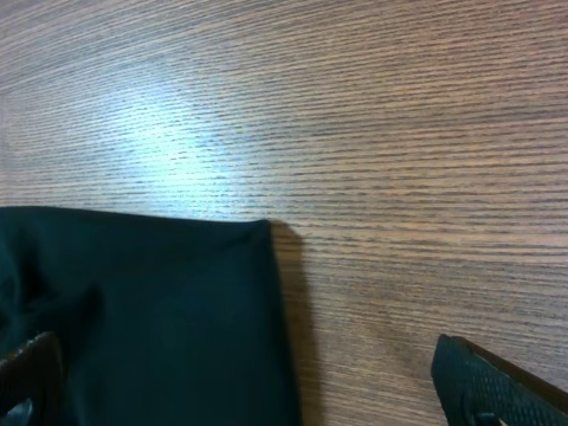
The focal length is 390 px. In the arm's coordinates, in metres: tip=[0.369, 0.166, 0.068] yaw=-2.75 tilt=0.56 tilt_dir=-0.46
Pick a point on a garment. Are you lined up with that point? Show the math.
Garment: pixel (152, 289)
Spot straight below the gripper: (326, 289)
Error right in the picture: about -0.090 m
Error up in the picture: about -0.008 m
Picture right, in the arm's axes = (cos(yaw), sin(yaw)) = (cos(-2.75), sin(-2.75)) = (-0.924, -0.382)
Picture up, in the arm's axes = (-sin(yaw), cos(yaw)) = (0.382, -0.924)
Move = error right * picture right + error up * picture up = -0.090 * (-0.924, -0.382) + (-0.008) * (0.382, -0.924) = (0.080, 0.042) m
Goal = tip + move = (0.369, 0.166) + (0.080, 0.042) = (0.449, 0.208) m
Distance to move = sqrt(0.080^2 + 0.042^2) = 0.090 m
Lined up (within 0.02 m)? 0.090 >= 0.02, so no
